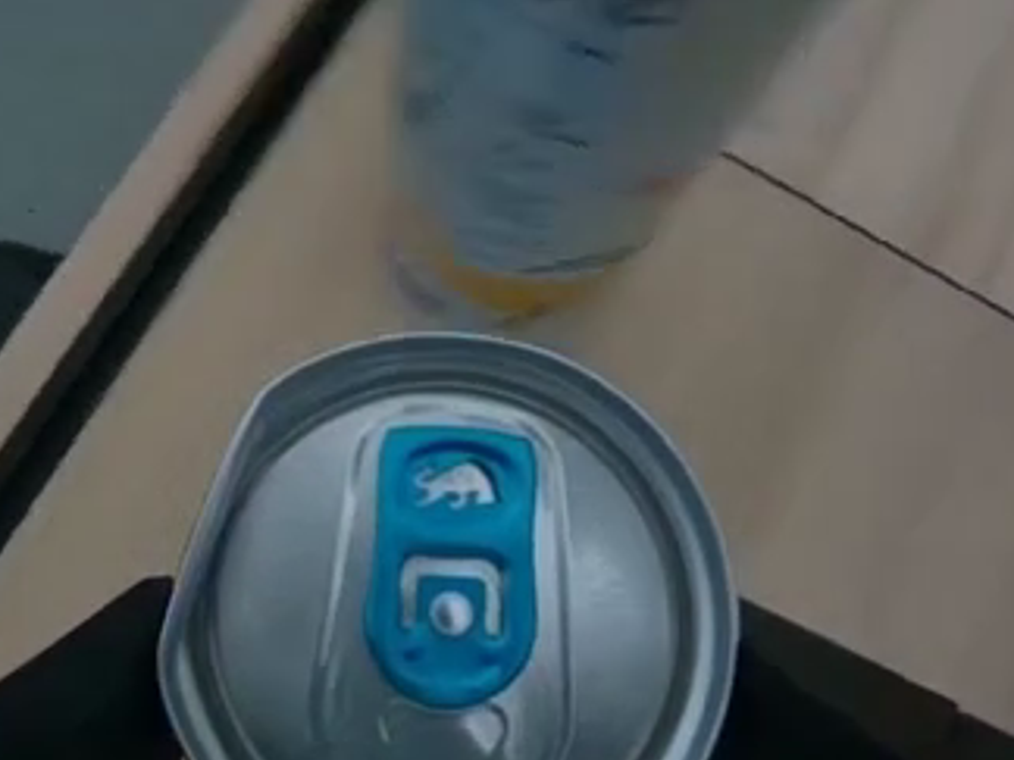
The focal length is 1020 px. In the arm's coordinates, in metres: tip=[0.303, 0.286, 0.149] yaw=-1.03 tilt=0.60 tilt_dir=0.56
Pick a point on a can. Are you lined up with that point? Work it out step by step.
Can: at (449, 642)
Going straight down, the gripper lands at: (453, 639)
Error right in the picture ≈ -0.002 m
Error up in the picture ≈ -0.003 m
Picture right, in the arm's axes = (cos(yaw), sin(yaw)) = (cos(-1.03), sin(-1.03)) = (0.515, -0.857)
Picture up, in the arm's axes = (-sin(yaw), cos(yaw)) = (0.857, 0.515)
Move = error right × picture right + error up × picture up = -0.002 × (0.515, -0.857) + (-0.003) × (0.857, 0.515) = (-0.004, 0.000) m
Target = tip + move = (0.303, 0.286) + (-0.004, 0.000) = (0.299, 0.286) m
Length of the move = √((-0.004)² + 0.000²) = 0.004 m
Lined up (within 0.02 m)? 0.004 < 0.02, so yes
